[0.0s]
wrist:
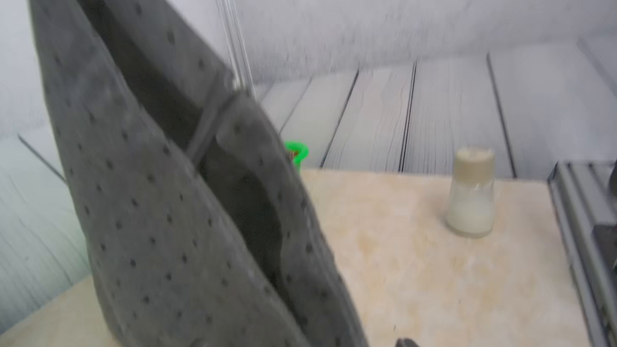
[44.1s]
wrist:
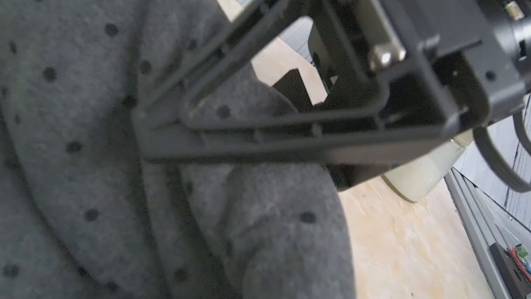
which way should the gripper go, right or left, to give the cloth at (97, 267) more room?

right

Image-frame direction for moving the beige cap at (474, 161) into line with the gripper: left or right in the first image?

left

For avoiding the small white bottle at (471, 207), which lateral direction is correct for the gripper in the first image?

left

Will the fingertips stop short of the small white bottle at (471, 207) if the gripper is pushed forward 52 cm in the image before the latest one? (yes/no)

no

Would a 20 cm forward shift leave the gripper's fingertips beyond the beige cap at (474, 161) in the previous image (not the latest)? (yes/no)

no

